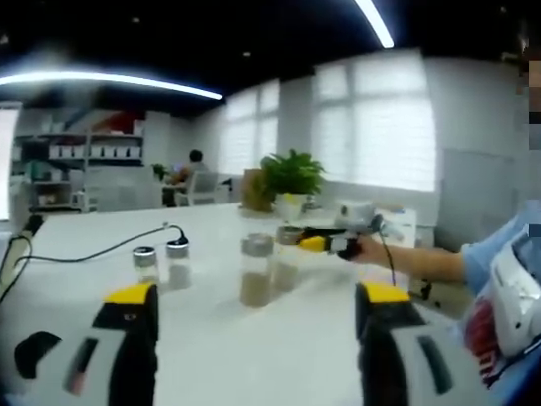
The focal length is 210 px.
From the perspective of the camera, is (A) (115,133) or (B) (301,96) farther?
(A) (115,133)

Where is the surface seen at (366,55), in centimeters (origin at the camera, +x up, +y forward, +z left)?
(195.7, 206.4, -133.5)

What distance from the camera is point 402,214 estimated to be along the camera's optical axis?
4.377 ft

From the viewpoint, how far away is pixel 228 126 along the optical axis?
13.568ft

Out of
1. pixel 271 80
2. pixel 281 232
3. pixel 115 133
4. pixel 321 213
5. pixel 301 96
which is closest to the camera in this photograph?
pixel 281 232

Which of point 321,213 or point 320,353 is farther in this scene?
point 321,213

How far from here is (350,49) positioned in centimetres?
218.0

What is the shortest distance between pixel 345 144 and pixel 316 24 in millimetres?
1649

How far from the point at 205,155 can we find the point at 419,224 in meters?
4.549

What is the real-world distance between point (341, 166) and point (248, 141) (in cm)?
189.2

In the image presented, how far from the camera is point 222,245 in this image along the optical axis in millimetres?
631

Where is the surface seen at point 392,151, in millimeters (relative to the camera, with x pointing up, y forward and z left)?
(589, 2096, -1441)

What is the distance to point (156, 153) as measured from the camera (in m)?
4.452

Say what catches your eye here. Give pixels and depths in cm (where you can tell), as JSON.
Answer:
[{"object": "potted plant", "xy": [290, 173], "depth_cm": 106.0}, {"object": "taller bottle", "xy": [256, 272], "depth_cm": 32.6}, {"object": "black cable", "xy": [83, 259]}, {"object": "light blue shirt", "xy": [488, 257]}]

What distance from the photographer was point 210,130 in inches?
182.13

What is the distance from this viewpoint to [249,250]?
12.68 inches

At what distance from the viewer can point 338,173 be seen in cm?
261.9

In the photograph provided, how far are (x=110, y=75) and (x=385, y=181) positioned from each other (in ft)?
14.247
